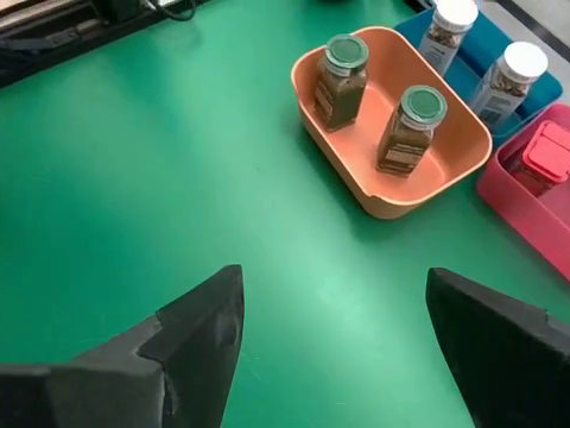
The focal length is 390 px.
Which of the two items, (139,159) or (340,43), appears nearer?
(340,43)

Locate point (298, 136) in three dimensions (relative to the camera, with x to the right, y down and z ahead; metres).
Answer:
(0.018, -0.097, 0.484)

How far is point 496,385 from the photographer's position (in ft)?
0.24

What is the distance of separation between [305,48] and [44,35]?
0.35 m

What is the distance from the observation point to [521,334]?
66 mm

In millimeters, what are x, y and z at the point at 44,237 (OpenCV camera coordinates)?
(-261, 25, 429)

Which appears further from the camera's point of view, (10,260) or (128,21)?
(128,21)

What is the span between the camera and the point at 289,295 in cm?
40.6

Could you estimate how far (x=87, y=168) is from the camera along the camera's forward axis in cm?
46.3

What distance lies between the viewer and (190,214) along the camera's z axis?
44.1 centimetres

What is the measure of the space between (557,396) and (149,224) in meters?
0.42

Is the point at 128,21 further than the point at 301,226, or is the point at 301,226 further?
the point at 128,21

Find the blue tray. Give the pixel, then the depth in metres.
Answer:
(549,88), 0.444 metres

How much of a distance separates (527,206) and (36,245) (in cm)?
53.2

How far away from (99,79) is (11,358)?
13.52 inches

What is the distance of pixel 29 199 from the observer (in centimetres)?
44.6

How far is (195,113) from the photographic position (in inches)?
19.48

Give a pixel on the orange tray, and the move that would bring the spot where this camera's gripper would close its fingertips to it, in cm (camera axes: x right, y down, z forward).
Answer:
(310, 88), offset (1.5, -16.7, 34.7)

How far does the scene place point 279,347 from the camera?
385 millimetres
